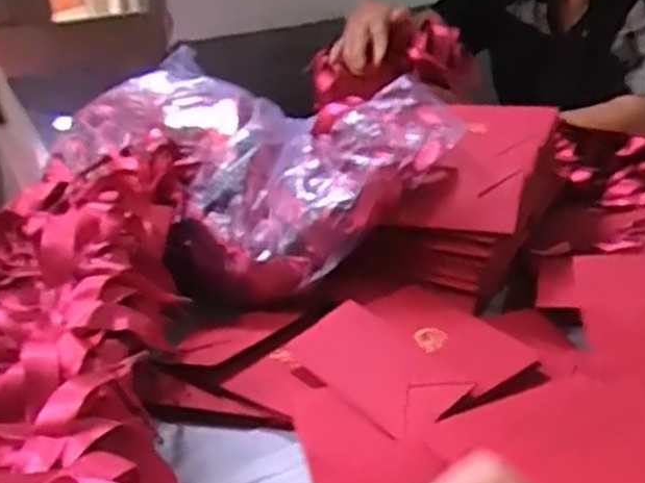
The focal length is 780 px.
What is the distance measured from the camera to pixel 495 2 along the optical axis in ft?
4.609

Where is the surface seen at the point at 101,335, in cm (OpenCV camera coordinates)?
(-13.8, 5.9, 49.0)

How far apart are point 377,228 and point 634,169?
41.6cm

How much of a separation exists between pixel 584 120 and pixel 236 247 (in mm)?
628

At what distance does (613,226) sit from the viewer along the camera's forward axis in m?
0.767

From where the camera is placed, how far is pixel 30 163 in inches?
37.49

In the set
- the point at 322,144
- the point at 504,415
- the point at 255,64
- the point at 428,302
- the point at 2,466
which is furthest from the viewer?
the point at 255,64

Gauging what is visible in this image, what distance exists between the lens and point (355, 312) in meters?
0.629

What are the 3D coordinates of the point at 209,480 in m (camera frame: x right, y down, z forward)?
(-0.075, 0.159, 0.521)

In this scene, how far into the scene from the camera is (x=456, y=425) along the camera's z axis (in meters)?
0.515

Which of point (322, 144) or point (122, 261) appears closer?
point (122, 261)

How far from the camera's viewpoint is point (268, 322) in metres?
0.657

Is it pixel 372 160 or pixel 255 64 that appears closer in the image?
pixel 372 160

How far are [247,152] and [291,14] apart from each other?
794 millimetres

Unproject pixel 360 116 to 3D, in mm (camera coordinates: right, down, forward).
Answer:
(34, -113, 706)

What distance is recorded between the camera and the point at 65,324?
1.659ft

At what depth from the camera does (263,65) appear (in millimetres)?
1161

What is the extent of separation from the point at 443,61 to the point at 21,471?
0.869 metres

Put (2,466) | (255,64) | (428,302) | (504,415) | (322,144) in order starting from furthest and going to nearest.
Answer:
(255,64) → (322,144) → (428,302) → (504,415) → (2,466)

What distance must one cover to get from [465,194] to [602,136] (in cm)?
34.6

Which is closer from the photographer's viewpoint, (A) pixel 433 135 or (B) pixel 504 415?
(B) pixel 504 415

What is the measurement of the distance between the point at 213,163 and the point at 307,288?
0.498ft

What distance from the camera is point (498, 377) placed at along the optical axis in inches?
21.82
